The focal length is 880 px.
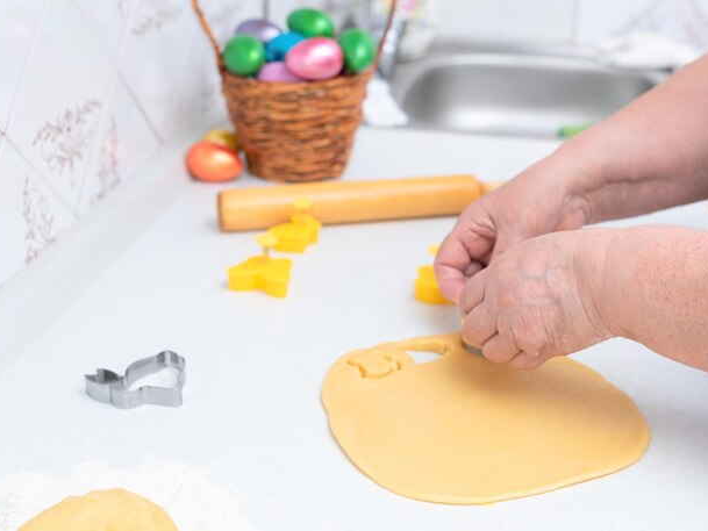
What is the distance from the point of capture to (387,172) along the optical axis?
123 centimetres

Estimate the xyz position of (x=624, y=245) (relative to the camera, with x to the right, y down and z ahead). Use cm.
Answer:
(20, -1, 65)

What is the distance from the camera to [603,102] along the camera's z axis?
1.88 metres

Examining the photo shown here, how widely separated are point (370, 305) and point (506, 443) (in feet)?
0.81

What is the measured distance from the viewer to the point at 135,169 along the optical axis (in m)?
1.09

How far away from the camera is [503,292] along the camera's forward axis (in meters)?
0.72

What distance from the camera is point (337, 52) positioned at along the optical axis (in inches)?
42.6

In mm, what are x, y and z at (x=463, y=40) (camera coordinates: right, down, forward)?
(256, -529, 2073)

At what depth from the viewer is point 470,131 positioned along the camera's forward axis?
1398mm

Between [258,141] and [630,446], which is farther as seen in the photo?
[258,141]

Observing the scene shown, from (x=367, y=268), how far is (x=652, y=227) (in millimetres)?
373

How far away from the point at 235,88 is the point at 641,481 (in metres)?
0.69

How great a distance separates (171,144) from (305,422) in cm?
60

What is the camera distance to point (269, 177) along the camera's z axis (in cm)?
117

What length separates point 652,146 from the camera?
897mm

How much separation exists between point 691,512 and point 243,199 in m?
0.59

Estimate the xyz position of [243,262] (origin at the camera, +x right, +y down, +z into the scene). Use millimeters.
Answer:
(-119, -4, 949)

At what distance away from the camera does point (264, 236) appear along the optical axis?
0.92 meters

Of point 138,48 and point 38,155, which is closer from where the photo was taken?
point 38,155

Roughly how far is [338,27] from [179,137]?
2.80 ft

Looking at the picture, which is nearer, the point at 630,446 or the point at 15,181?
the point at 630,446

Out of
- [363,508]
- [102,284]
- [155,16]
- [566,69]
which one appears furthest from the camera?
[566,69]

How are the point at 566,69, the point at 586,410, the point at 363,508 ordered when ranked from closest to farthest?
1. the point at 363,508
2. the point at 586,410
3. the point at 566,69
